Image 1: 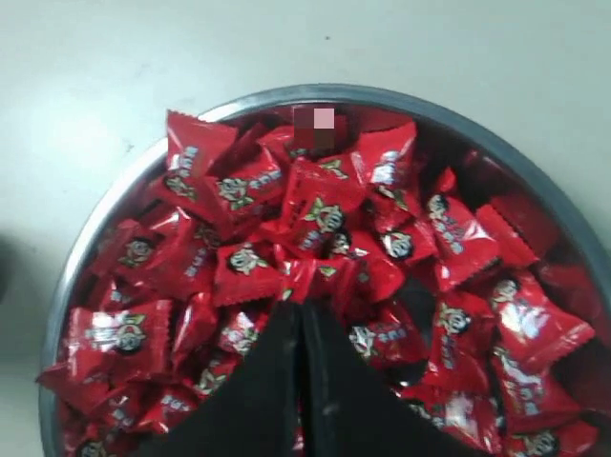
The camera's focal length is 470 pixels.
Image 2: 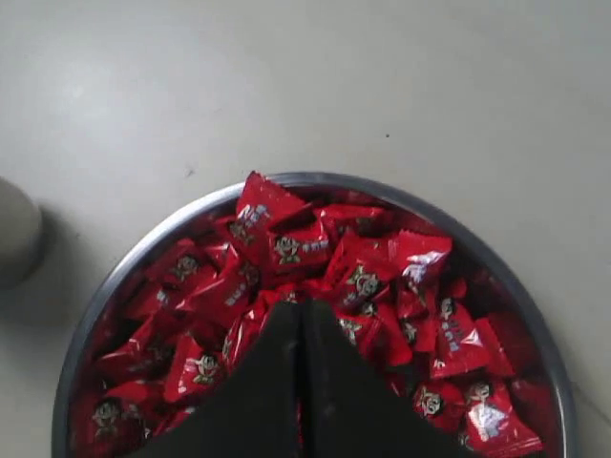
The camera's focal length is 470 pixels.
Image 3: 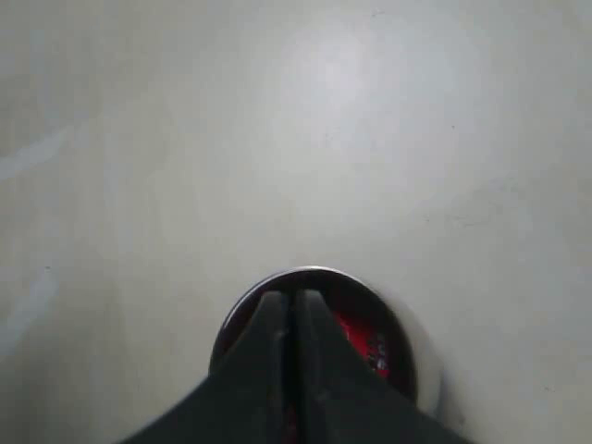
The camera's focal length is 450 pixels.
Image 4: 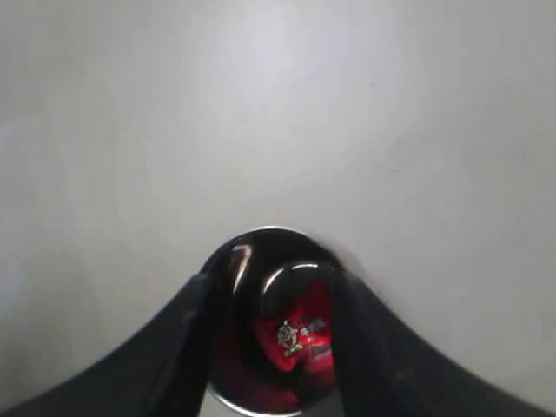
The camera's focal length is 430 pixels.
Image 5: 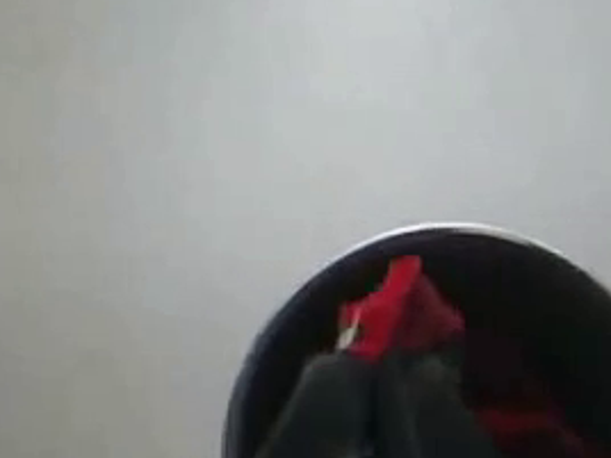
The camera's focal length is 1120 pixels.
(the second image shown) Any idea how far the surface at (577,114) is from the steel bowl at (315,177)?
16.0 centimeters

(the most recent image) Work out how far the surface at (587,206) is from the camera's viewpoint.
25.9 centimeters

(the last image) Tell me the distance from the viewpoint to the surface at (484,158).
27.1 centimeters

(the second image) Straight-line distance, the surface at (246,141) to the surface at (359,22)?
10.9 centimeters

